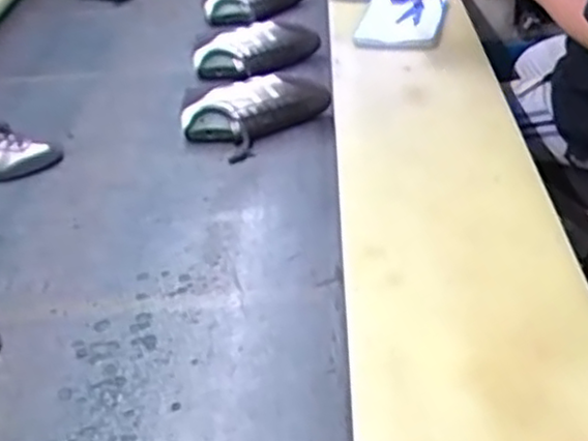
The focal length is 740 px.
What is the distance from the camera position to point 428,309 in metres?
0.817

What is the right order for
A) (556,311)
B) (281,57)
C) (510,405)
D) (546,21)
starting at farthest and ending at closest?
(546,21) → (281,57) → (556,311) → (510,405)

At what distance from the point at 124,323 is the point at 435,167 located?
1.490 ft

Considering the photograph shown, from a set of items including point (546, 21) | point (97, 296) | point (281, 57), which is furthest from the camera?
point (546, 21)

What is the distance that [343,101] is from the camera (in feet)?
3.775

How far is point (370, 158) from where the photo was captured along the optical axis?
1032mm

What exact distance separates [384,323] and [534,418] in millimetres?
185

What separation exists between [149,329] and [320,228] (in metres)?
0.267

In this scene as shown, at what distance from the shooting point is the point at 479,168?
39.09 inches

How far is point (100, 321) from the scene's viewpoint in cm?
89.0

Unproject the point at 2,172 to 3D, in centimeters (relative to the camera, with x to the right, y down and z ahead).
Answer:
(-44.5, -7.4, 114.8)

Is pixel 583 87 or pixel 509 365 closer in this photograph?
pixel 509 365

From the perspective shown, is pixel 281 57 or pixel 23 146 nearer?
pixel 23 146

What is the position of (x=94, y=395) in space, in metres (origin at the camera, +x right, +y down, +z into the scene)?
(-0.212, 0.187, 0.803)

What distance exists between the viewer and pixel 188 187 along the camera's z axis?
109.5 cm

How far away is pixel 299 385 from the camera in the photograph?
79.7 cm

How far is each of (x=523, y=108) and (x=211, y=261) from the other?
64.4cm

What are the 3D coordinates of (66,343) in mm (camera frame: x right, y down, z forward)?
(-261, 141, 865)

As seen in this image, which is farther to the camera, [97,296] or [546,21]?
[546,21]

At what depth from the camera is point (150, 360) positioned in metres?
0.837

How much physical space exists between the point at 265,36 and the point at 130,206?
1.567 ft

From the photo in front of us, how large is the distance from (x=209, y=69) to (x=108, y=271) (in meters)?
0.573

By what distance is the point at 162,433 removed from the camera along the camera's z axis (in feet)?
2.495
